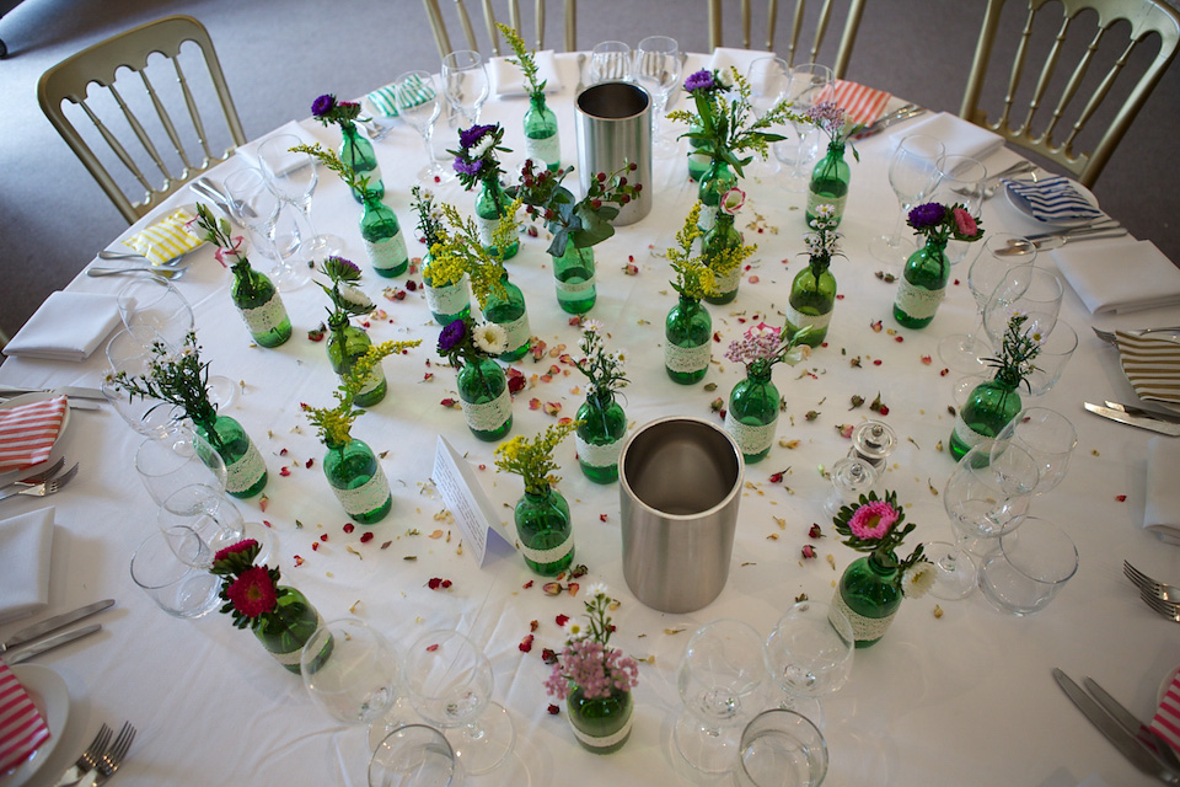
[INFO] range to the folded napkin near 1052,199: 130.6 centimetres
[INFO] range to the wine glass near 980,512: 95.2 centimetres
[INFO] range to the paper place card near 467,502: 99.0 centimetres
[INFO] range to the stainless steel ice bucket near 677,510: 98.2 centimetres
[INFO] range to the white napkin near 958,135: 143.4 centimetres
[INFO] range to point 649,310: 129.7 centimetres
